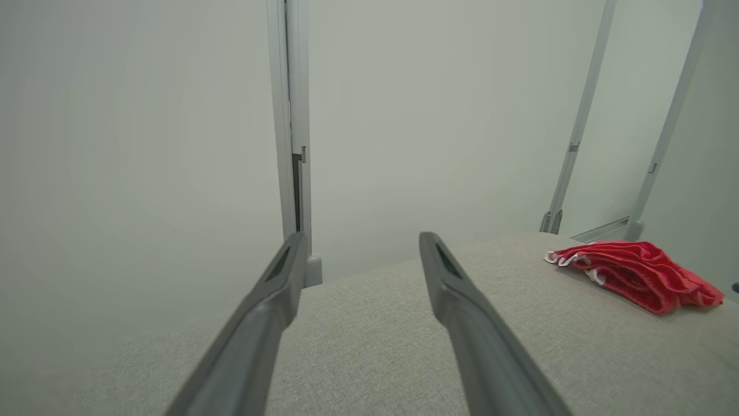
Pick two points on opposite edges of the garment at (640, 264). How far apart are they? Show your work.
Real span ≈ 7.6 cm
Edge pixels: (625, 297), (651, 244)
Span in pixels = √((651 − 625)² + (297 − 244)²) = 59 px
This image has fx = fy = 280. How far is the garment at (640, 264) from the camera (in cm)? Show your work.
Distance from the camera = focal length × real span / span in pixels = 280 × 7.6 / 59 = 36.1 cm
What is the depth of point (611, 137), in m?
1.141
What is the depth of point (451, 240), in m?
0.923
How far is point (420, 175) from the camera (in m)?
0.767
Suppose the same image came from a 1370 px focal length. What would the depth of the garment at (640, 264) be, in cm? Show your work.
Distance from the camera = focal length × real span / span in pixels = 1370 × 7.6 / 59 = 176.5 cm
